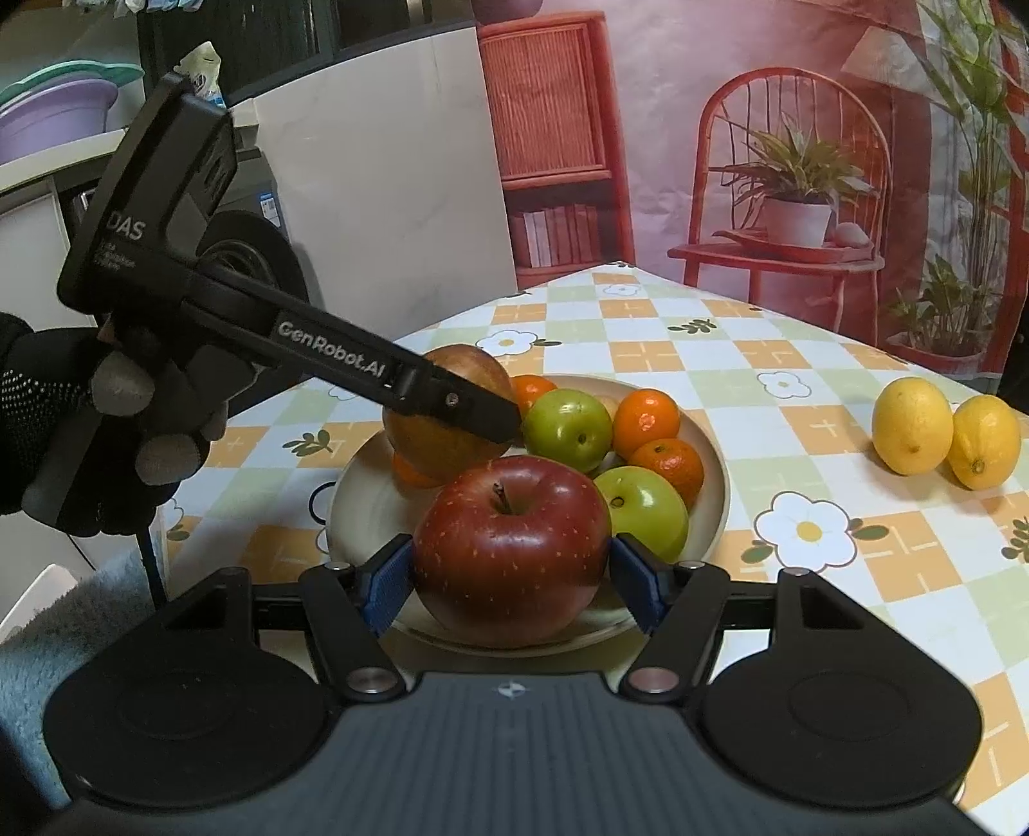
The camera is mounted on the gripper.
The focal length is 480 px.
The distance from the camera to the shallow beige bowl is 244mm.
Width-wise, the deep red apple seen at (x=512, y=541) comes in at 52mm.
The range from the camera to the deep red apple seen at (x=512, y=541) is 114mm.
